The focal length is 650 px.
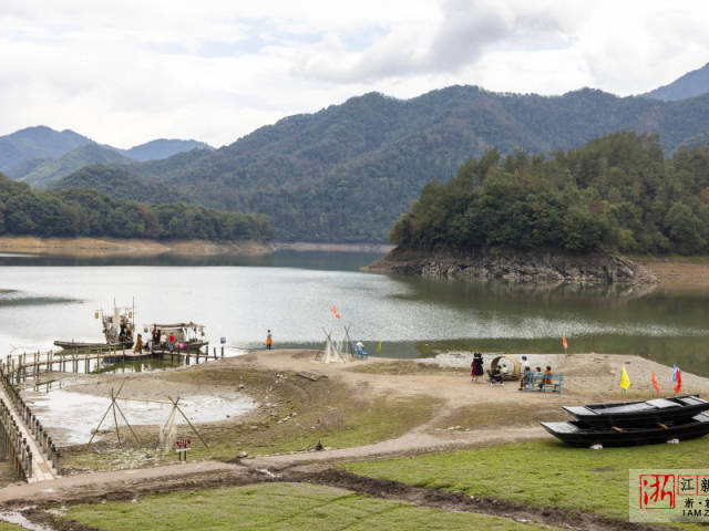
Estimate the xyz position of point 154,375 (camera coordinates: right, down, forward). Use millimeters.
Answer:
(-13546, 7488, 44263)

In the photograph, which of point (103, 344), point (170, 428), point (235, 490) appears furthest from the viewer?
point (103, 344)

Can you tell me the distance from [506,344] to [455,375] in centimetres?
1741

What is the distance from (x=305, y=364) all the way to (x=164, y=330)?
1764 cm

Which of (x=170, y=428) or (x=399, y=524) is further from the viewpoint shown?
(x=170, y=428)

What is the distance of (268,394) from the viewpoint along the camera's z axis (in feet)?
132

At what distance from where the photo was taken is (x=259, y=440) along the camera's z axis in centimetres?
2908

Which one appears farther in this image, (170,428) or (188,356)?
(188,356)

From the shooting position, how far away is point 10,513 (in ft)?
60.6

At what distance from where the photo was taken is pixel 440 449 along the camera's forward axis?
80.6 feet

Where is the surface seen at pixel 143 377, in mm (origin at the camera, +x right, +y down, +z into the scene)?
(-14062, 7513, 43558)

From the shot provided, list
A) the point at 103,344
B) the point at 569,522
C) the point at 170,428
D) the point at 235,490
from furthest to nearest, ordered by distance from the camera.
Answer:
the point at 103,344
the point at 170,428
the point at 235,490
the point at 569,522

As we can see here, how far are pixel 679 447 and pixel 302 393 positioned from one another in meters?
22.4

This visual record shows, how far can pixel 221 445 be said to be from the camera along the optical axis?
28.7m

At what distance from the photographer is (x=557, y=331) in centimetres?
6700

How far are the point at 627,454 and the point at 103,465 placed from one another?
64.4ft

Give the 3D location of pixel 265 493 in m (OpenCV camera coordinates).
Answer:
(-2.65, 6.81, 19.31)

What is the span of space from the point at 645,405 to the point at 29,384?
37.2m

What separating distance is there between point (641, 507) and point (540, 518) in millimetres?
2687

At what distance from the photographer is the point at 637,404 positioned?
24598 mm

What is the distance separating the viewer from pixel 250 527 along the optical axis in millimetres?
16326

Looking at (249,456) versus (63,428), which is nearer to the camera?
(249,456)

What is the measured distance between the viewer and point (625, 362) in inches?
1845
